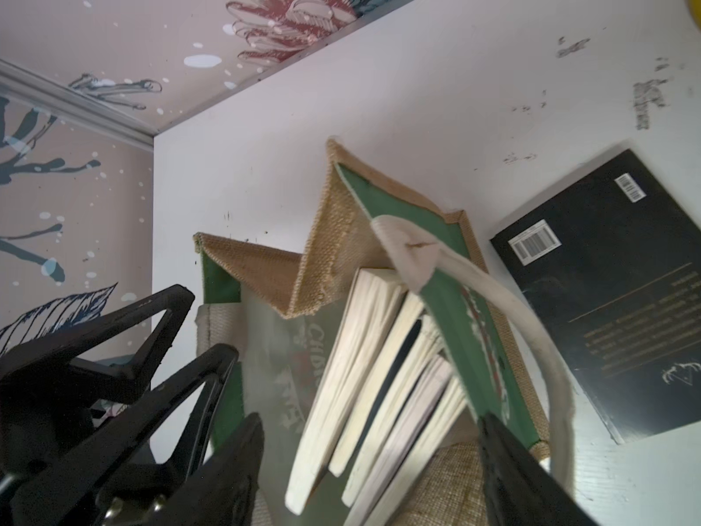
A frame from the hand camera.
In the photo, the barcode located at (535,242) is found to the right of the gripper.
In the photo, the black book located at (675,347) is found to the right of the gripper.
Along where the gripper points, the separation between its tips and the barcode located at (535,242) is 219 mm.
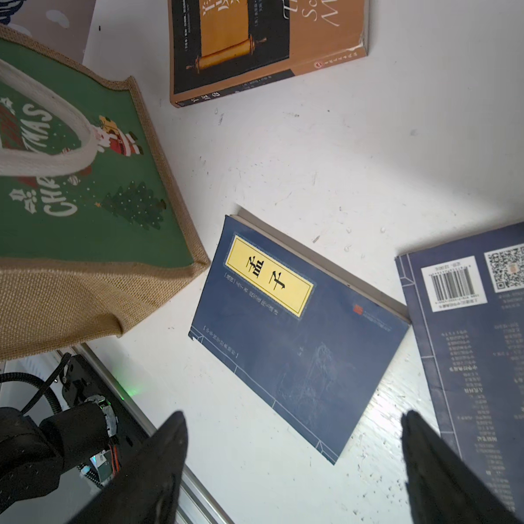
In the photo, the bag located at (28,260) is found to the left of the gripper.
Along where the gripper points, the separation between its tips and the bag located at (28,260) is 106 mm.
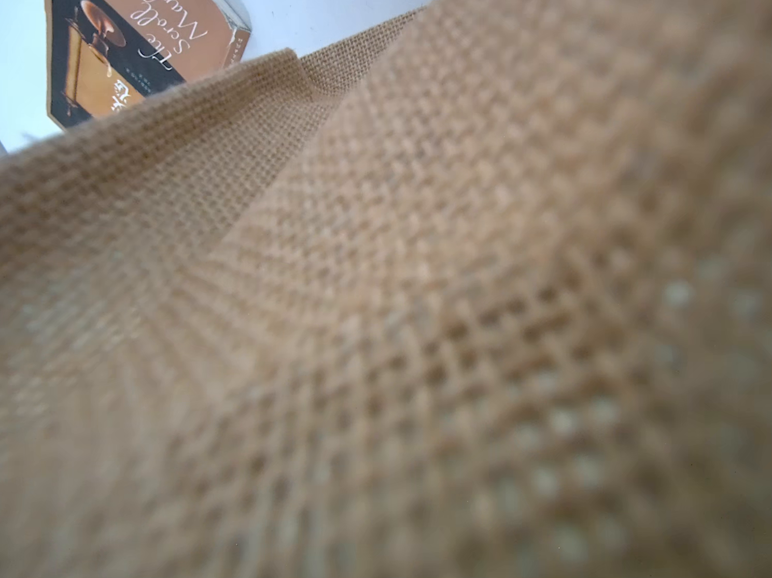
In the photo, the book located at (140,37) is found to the left of the gripper.
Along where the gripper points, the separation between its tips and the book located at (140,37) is 260 mm.
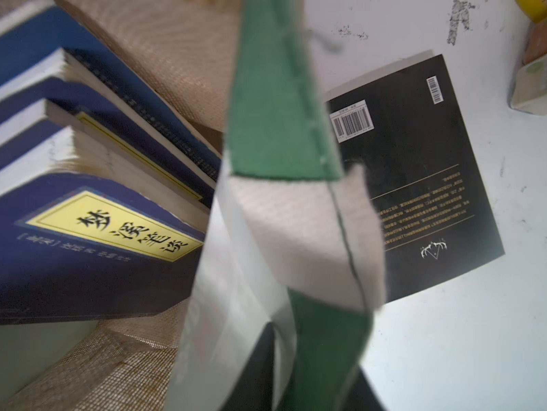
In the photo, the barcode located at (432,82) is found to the right of the gripper.
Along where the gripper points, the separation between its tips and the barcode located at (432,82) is 201 mm.
